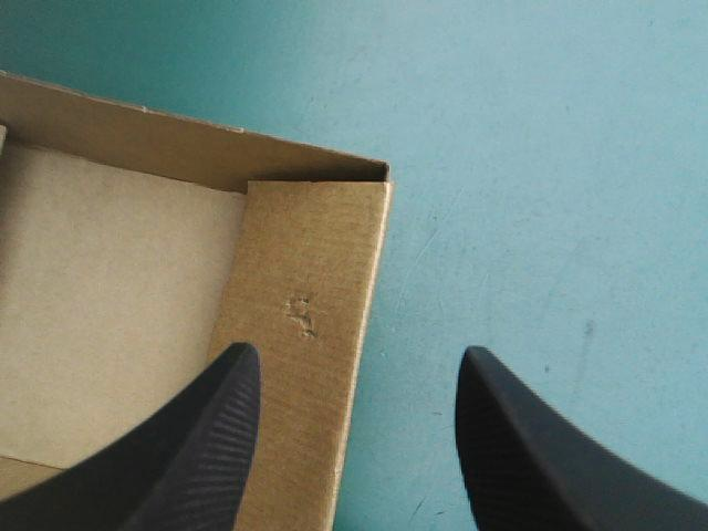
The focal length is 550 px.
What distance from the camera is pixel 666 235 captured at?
0.364 m

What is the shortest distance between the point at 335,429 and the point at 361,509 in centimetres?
11.9

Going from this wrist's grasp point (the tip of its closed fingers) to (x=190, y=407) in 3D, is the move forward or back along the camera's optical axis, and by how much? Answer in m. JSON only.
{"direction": "back", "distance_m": 0.033}

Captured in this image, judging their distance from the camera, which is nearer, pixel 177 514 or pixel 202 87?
pixel 177 514

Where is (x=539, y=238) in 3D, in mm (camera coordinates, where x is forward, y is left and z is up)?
(359, -122, 1)

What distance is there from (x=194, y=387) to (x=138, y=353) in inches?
10.11

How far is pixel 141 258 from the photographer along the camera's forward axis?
13.26 inches

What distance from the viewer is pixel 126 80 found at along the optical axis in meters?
0.358

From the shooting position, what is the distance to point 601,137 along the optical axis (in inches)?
14.65

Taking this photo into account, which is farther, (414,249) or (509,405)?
(414,249)

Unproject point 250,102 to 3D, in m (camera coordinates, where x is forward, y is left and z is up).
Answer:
(0.360, 0.067, 0.090)

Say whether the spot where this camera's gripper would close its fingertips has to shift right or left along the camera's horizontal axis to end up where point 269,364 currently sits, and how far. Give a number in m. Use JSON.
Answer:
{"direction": "left", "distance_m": 0.043}

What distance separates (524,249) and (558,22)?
16.2 cm

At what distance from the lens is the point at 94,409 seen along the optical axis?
0.324 m

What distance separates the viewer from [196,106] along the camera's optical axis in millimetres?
358

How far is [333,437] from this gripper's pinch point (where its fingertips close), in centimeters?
12.4

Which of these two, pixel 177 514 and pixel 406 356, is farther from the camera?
pixel 406 356

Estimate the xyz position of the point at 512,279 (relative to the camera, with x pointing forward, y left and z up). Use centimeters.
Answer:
(35.3, -10.3, -2.6)

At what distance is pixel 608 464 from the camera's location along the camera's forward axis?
7.6cm

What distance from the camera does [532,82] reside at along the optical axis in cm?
37.5

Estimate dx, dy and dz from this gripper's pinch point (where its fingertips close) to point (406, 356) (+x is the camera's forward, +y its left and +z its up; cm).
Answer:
(21.9, -3.2, -4.1)

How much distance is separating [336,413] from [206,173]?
6.30 inches

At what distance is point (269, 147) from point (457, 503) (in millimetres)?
235

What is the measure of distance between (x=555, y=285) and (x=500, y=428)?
28.4 cm

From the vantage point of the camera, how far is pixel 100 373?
32.6cm
